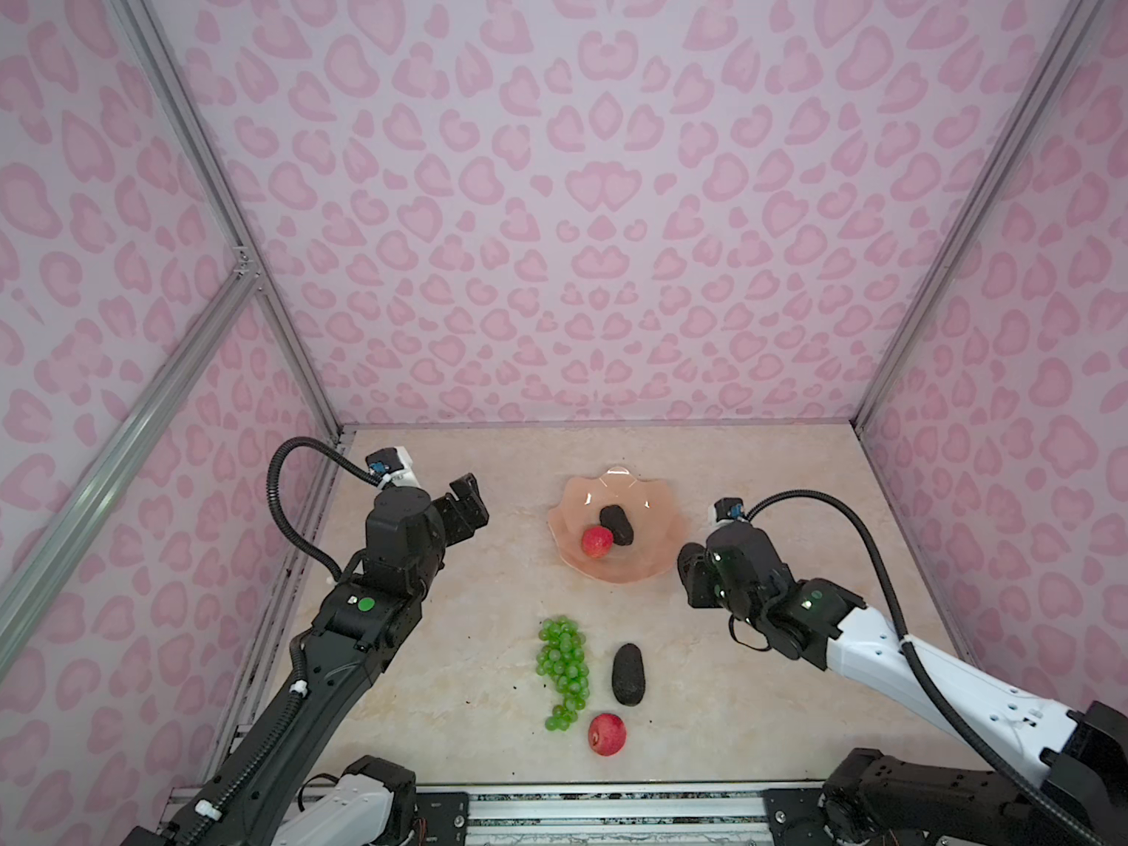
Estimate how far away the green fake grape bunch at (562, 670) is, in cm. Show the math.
Real span: about 15.5 cm
Opposite edges: (554, 617), (571, 722)
Span in the image = sqrt((571 - 554)^2 + (722 - 617)^2) = 106 px
Focal length: about 550 px
Depth = focal length * real span / span in the image = 550 * 15.5 / 106 = 80.4 cm
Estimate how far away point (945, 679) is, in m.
0.475
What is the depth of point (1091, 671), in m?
0.744
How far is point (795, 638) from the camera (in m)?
0.562
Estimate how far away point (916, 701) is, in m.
0.493
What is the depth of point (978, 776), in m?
0.528
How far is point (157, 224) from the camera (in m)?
0.759
